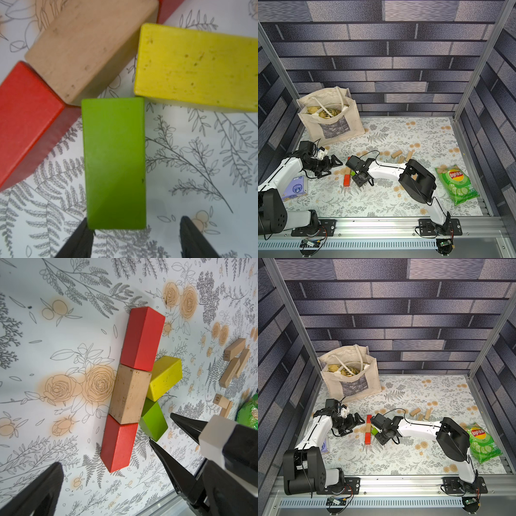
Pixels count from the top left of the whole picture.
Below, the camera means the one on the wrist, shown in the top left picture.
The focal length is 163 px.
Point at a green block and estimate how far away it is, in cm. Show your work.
Position in the image: (114, 160)
Edge pixels: (84, 164), (145, 163)
Size in the image = √((145 - 84)² + (164 - 163)²) = 61 px
Actual size ≈ 2.9 cm
Distance = focal length × actual size / size in the image = 163 × 2.9 / 61 = 7.7 cm
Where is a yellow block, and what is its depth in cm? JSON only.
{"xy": [203, 67], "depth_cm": 7.3}
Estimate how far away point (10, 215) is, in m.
0.114
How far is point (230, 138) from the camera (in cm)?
10.5
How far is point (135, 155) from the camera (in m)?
0.076
